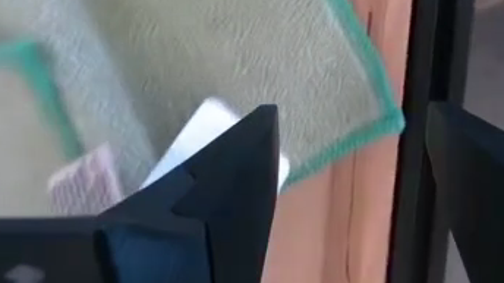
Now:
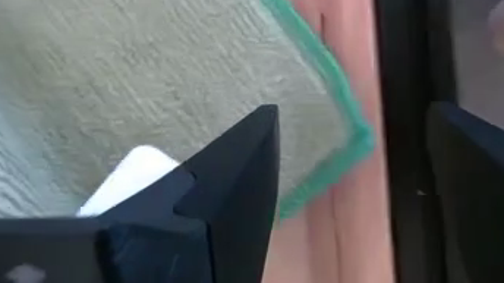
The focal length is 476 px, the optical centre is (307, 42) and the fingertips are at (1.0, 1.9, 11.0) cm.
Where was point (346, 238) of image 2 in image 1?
[359, 192]
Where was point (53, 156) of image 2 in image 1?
[145, 97]
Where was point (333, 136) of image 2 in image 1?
[365, 112]
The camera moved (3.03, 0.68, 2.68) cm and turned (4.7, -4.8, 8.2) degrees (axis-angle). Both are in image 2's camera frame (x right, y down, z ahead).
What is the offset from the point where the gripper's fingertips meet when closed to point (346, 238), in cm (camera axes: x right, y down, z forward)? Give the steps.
In image 1: (359, 192)
Lens distortion: small
Without the rotation = (359, 192) rotated by (-4.7, 4.8, -8.2) degrees = (427, 226)
Parallax in x = 427 - 346 = 81 px
Pixels from centre = 427 - 307 = 120 px
Depth = (focal length * move right - pixels from centre * move ahead) / parallax = (476 * 3.03 - 120 * 2.68) / 81 = (1442.28 - 321.6) / 81 = 1120.68 / 81 = 13.8 cm
Right of the camera = (x - centre x) * depth / focal length = (346 - 307) * 13.8 / 476 = 1.1 cm
Down from the camera = (y - centre y) * depth / focal length = (238 - 42) * 13.8 / 476 = 5.7 cm
Offset = (right, down, depth) - fingertips = (1.1, 5.7, 13.8) - (1.0, 1.9, 11.0) = (0.1, 3.8, 2.8) cm
Between the fingers? no
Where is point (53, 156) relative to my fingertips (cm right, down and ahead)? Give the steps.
In image 1: (145, 97)
Lens distortion: small
Without the rotation = (145, 97) rotated by (-4.7, 4.8, -8.2) degrees = (198, 155)
Parallax in x = 198 - 53 = 145 px
Pixels from centre = 198 - 307 = -109 px
Depth = (focal length * move right - pixels from centre * move ahead) / parallax = (476 * 3.03 - (-109) * 2.68) / 145 = (1442.28 - (-292.12)) / 145 = 1734.4 / 145 = 12.0 cm
Right of the camera = (x - centre x) * depth / focal length = (53 - 307) * 12.0 / 476 = -6.4 cm
Down from the camera = (y - centre y) * depth / focal length = (156 - 42) * 12.0 / 476 = 2.9 cm
Offset = (right, down, depth) - fingertips = (-6.4, 2.9, 12.0) - (1.0, 1.9, 11.0) = (-7.4, 1.0, 1.0) cm
Between the fingers? no
